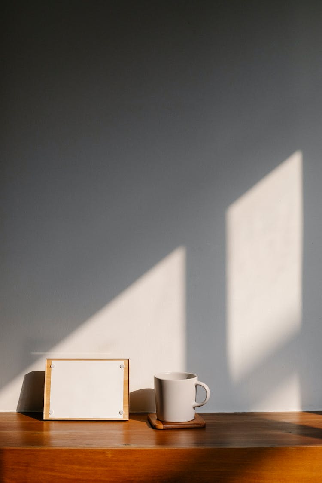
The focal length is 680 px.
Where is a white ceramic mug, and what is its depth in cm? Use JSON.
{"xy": [177, 396], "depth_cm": 127.5}
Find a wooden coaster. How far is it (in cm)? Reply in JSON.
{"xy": [175, 425], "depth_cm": 126.0}
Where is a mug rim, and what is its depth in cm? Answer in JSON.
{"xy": [178, 372], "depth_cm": 135.1}
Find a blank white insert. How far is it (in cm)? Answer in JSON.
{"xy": [86, 389], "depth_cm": 133.2}
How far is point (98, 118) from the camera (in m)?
1.40
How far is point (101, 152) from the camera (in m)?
1.40
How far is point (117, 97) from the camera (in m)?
1.41
